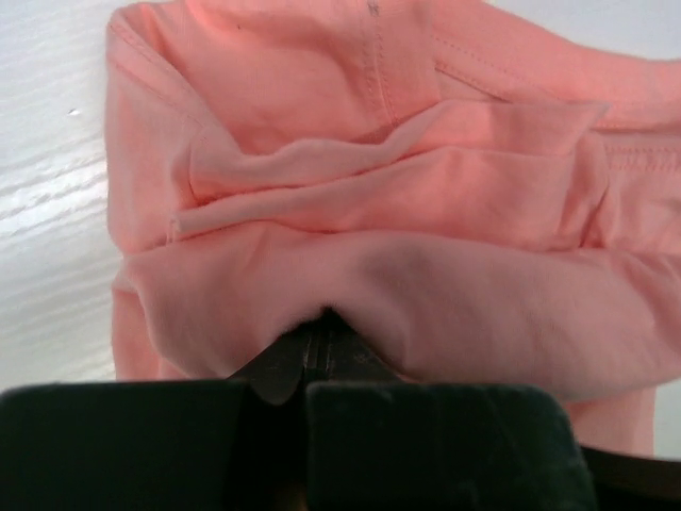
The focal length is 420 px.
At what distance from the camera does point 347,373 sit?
0.269 ft

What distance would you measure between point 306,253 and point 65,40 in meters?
0.093

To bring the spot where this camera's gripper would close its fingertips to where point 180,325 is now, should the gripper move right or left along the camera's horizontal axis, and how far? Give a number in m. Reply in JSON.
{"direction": "left", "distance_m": 0.043}

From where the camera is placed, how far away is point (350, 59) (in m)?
0.133

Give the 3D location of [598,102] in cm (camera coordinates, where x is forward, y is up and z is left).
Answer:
(15.3, 5.9, -9.5)

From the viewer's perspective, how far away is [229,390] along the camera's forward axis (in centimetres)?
3.8

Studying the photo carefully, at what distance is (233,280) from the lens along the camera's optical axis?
0.126 meters

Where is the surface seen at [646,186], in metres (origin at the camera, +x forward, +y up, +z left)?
(0.161, 0.029, -0.118)

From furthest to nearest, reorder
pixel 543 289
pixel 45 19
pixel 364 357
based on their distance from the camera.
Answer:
pixel 543 289
pixel 45 19
pixel 364 357

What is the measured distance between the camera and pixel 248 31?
128 millimetres

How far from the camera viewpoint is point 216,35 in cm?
12.7

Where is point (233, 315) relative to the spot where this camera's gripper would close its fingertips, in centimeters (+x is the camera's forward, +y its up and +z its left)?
(-2.5, 0.0, 2.7)

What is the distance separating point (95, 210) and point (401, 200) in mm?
100

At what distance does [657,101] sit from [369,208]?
123mm

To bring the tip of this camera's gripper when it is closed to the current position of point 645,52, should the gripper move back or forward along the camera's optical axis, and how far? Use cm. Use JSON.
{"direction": "forward", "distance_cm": 2.0}

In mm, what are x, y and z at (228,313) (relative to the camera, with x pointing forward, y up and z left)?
(124, -16, 34)

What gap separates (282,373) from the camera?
0.272 ft

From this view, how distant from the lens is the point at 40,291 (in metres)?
0.135

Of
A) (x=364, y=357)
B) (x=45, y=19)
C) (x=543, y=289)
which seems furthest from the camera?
(x=543, y=289)

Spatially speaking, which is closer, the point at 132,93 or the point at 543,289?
the point at 132,93

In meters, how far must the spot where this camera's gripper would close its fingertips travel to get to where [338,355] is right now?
0.057

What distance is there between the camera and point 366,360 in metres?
0.090

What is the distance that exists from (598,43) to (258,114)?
138mm

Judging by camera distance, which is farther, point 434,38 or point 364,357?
point 434,38

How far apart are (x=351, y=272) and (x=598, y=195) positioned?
10.2 cm

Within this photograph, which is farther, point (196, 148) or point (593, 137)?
point (593, 137)
